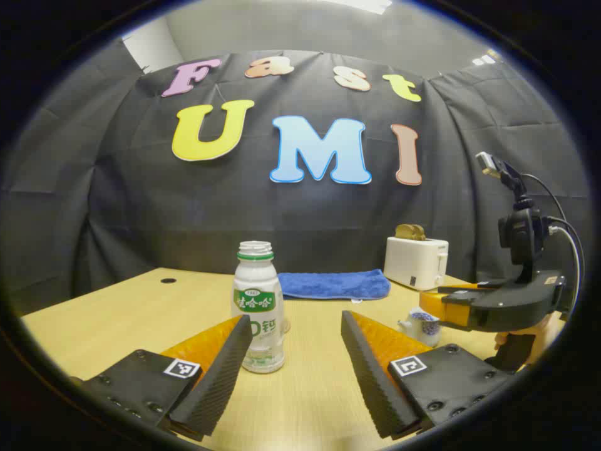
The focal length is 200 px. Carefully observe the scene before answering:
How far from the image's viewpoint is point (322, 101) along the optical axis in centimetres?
72.2

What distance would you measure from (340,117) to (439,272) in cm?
76.4

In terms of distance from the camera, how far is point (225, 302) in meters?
0.446

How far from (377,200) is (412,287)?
39.0 centimetres

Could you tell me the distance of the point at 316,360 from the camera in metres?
0.243

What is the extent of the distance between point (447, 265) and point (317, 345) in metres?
0.819

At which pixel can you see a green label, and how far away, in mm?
(259, 307), 204 mm

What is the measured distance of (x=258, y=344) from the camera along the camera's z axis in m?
0.203

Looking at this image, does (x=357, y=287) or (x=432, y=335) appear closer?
(x=432, y=335)

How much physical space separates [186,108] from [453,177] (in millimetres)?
1344

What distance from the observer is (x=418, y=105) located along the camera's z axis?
0.784m

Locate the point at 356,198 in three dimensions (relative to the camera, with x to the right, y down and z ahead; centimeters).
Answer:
(21.0, -11.3, 72.2)

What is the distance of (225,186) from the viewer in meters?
0.672

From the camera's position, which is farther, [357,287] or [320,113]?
[320,113]

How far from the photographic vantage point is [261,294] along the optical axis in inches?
8.17

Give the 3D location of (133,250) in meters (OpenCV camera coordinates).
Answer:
(-0.712, 0.117, 0.631)

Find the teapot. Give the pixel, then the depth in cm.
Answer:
(422, 327), 21.7 cm

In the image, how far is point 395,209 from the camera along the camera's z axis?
740 mm

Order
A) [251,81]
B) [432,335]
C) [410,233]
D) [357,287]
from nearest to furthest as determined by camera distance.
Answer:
[432,335]
[357,287]
[410,233]
[251,81]
